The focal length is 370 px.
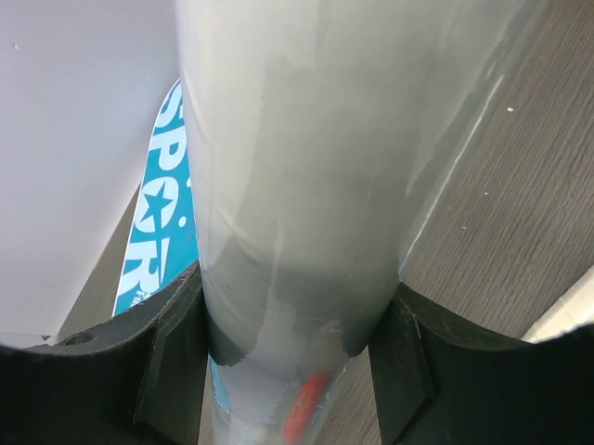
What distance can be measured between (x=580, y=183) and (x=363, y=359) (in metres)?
0.224

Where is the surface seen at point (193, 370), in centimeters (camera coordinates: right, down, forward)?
(-3.0, 4.2, 10.3)

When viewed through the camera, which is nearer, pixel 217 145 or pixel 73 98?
pixel 217 145

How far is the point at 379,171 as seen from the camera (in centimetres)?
6.3

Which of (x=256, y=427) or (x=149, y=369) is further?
(x=256, y=427)

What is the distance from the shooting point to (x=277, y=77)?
0.055 metres

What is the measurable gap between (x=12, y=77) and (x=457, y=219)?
1.977ft

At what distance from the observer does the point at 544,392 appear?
43 mm

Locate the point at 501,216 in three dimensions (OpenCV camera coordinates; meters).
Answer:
(0.167, -0.007, 0.296)

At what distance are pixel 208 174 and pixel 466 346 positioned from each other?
57mm

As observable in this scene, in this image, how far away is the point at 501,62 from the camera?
59 millimetres

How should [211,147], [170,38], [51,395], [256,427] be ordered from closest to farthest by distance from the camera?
[51,395] → [211,147] → [256,427] → [170,38]

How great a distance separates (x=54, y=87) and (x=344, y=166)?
0.636 meters

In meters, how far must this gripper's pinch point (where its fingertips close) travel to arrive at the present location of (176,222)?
0.412

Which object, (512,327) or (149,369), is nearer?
(149,369)

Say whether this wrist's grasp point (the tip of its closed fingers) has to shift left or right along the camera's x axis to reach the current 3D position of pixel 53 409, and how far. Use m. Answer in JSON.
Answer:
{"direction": "left", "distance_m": 0.030}

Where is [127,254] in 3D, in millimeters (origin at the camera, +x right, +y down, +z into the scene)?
(-269, 47, 573)

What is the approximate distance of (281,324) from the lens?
0.301 feet

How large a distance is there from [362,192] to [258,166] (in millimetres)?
19

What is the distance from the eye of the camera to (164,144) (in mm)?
605

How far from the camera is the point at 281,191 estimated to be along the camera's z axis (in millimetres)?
66

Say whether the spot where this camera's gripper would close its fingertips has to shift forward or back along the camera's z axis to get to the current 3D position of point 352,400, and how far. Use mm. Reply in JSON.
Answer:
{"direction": "forward", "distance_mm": 172}

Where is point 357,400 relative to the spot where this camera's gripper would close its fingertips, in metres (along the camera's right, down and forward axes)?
(0.056, 0.137, 0.169)

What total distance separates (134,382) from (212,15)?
0.208 ft

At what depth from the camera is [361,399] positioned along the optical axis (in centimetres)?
31.7

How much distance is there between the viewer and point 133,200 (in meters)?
0.645

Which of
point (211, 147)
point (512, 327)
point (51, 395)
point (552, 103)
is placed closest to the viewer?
point (51, 395)
